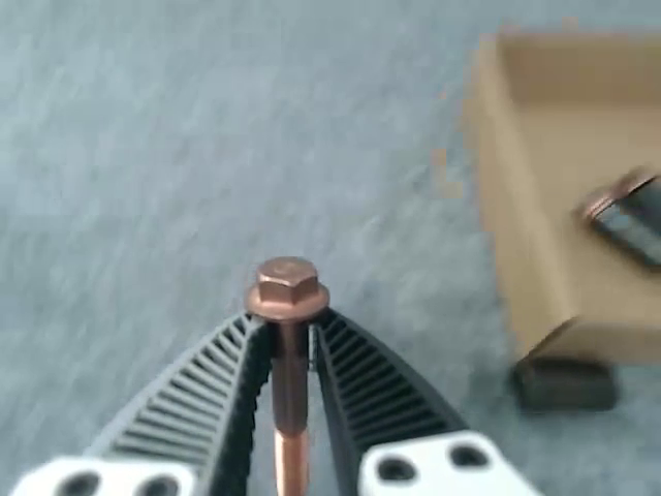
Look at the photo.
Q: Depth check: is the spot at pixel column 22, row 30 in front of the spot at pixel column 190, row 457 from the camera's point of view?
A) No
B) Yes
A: A
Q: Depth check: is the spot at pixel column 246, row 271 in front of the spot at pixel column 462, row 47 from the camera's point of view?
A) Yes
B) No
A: A
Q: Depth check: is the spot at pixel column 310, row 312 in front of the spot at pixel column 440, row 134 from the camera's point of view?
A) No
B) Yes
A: B
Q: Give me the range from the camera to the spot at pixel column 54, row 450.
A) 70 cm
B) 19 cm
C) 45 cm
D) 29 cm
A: B
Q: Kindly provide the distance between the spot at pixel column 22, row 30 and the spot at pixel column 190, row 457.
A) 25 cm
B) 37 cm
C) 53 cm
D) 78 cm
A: B
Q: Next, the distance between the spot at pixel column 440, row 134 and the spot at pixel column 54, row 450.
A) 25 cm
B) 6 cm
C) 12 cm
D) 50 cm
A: A
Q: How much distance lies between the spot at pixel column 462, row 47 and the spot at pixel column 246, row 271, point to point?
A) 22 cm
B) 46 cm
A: A
